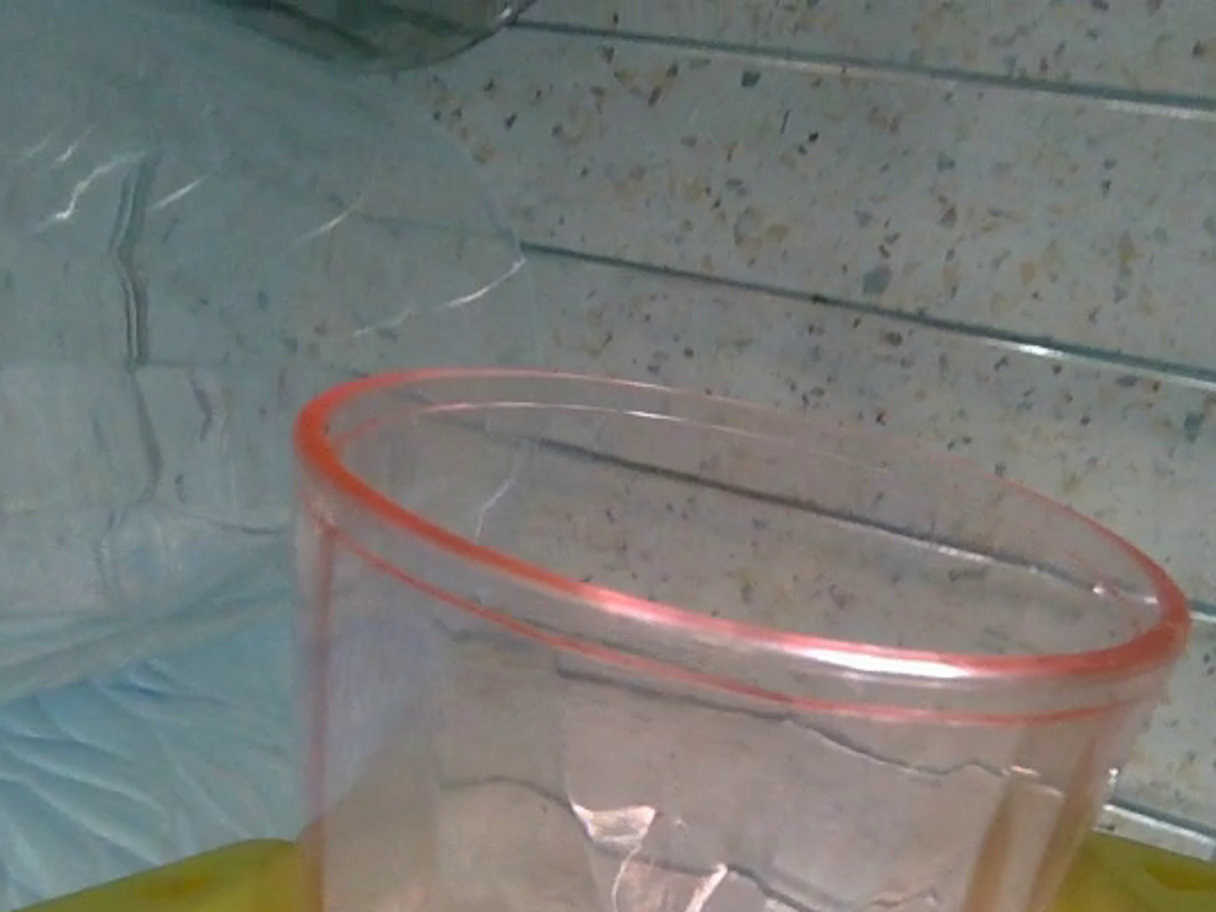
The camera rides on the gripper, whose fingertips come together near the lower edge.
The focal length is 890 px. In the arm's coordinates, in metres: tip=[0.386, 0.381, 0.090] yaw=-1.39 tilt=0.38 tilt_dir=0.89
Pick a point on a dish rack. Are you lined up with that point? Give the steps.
Dish rack: pixel (760, 39)
Going straight down, the gripper lands at: (774, 674)
Error right in the image ≈ -0.002 m
Error up in the image ≈ 0.108 m
Image right, in the arm's axes = (cos(yaw), sin(yaw)) = (cos(-1.39), sin(-1.39)) = (0.180, -0.984)
Image up, in the arm's axes = (-sin(yaw), cos(yaw)) = (0.984, 0.180)
Move = error right × image right + error up × image up = -0.002 × (0.180, -0.984) + 0.108 × (0.984, 0.180) = (0.106, 0.021) m
New position = tip + move = (0.386, 0.381) + (0.106, 0.021) = (0.492, 0.402) m
Length of the move = √(0.106² + 0.021²) = 0.108 m
Lined up (within 0.02 m)? 0.108 ≥ 0.02, so no
